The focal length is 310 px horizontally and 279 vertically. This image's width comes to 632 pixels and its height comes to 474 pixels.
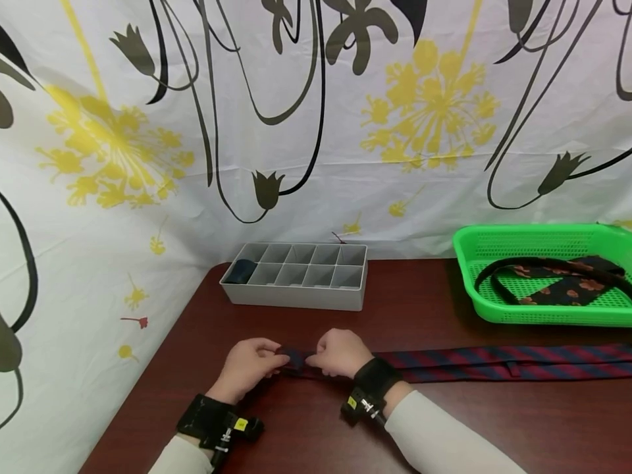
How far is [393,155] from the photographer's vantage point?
582 millimetres

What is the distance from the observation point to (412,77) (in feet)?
1.589

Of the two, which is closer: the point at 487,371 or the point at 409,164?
the point at 487,371

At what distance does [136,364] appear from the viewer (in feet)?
2.077

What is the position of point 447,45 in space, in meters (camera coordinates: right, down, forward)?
(0.201, -0.323, 0.452)

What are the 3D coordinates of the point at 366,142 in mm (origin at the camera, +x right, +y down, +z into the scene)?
(96, -196, 574)

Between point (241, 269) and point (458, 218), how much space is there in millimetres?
506

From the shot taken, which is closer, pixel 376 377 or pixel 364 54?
pixel 376 377

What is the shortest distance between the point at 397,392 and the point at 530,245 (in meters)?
0.518

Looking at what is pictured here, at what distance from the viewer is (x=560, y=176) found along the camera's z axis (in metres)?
0.575

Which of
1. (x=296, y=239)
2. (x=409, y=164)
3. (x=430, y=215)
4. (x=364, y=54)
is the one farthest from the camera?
(x=296, y=239)

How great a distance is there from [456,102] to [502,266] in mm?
410

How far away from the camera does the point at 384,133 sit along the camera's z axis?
55.8cm

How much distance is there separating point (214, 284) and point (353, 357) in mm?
448

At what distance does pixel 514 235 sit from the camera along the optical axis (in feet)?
2.231

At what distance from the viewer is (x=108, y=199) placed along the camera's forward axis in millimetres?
576

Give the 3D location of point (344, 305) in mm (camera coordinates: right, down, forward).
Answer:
(60, 160, 644)

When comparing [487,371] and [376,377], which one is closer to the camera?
[376,377]

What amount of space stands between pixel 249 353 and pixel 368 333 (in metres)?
0.231

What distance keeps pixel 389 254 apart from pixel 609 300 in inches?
18.07

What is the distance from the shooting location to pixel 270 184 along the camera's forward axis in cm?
65.7

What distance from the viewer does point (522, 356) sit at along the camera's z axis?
19.65 inches

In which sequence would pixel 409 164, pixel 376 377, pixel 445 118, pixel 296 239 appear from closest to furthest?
1. pixel 376 377
2. pixel 445 118
3. pixel 409 164
4. pixel 296 239
